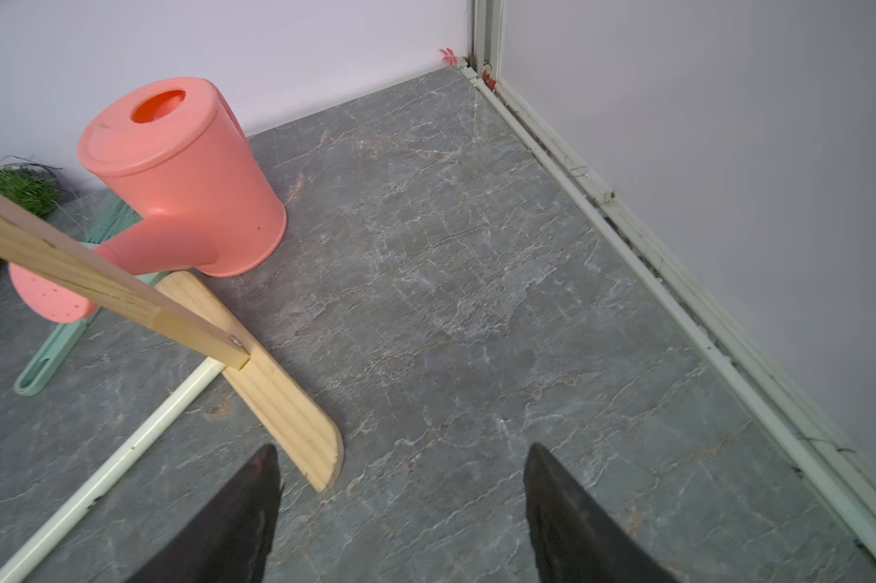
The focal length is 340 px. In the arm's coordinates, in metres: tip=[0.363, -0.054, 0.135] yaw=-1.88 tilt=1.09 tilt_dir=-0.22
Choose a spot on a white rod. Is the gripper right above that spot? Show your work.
White rod: at (52, 531)
Spot straight below the gripper: (435, 499)
Gap right in the image ≈ -0.240 m
Gap up in the image ≈ -0.017 m
Image right, in the arm's axes = (cos(yaw), sin(yaw)) = (cos(-1.88), sin(-1.88)) = (-0.304, -0.953)
Image up, in the arm's axes = (-sin(yaw), cos(yaw)) = (0.953, -0.304)
Move = gap right · image right + gap up · image up = -0.240 · (-0.304, -0.953) + (-0.017) · (0.953, -0.304) = (0.057, 0.234) m
New position = tip + move = (0.363, -0.054) + (0.057, 0.234) = (0.420, 0.180) m
Distance to move = √(0.057² + 0.234²) = 0.241 m
Lined up (within 0.02 m)? 0.241 ≥ 0.02, so no
